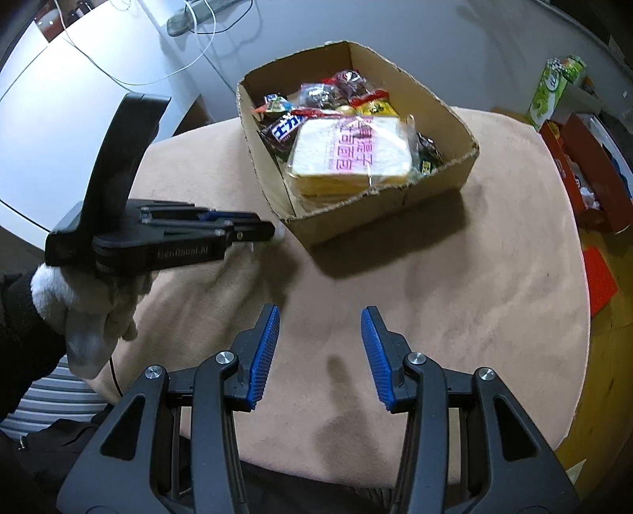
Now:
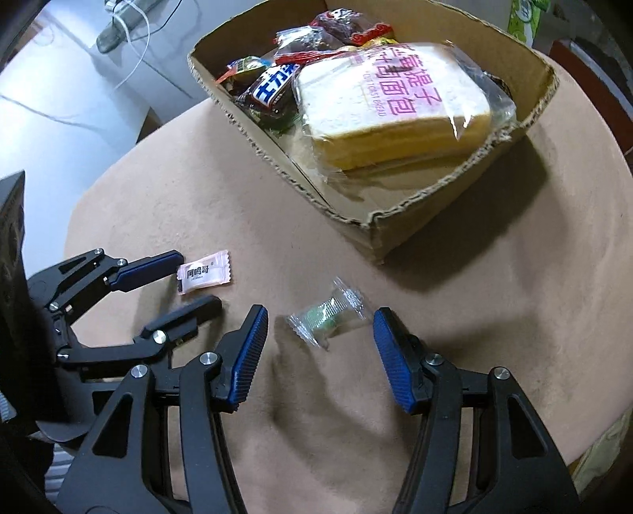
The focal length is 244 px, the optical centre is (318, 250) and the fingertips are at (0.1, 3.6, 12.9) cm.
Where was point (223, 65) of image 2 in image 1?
[262, 95]
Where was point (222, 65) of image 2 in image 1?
[262, 95]
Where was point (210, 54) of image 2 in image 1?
[254, 85]
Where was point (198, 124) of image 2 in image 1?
[233, 135]
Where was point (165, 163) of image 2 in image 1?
[205, 156]
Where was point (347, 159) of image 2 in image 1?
[309, 189]
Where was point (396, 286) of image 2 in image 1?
[319, 271]
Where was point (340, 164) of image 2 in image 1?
[304, 191]
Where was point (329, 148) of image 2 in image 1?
[298, 181]
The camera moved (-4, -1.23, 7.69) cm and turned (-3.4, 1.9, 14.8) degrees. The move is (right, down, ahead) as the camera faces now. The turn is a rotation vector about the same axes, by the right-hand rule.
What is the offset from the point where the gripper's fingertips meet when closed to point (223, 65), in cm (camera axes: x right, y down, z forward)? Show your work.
Same point in image 1: (262, 95)
Lens distortion: too large to triangulate
Depth ≈ 18.0 cm
Right of the camera ≈ -9.6 cm
Down from the camera ≈ -18.8 cm
Offset = (right, down, depth) − fingertips = (-9.6, -18.8, 18.0) − (0.1, 3.6, 12.9) = (-9.7, -22.4, 5.1) cm
Would closing now pinch that exact spot? no
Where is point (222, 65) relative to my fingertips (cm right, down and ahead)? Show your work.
Same point in image 1: (262, 95)
Lens distortion: too large to triangulate
Depth ≈ 17.9 cm
Right of the camera ≈ -9.7 cm
Down from the camera ≈ -18.7 cm
Offset = (right, down, depth) − fingertips = (-9.7, -18.7, 17.9) − (0.1, 3.6, 12.9) = (-9.8, -22.3, 5.0) cm
Would closing now pinch that exact spot? no
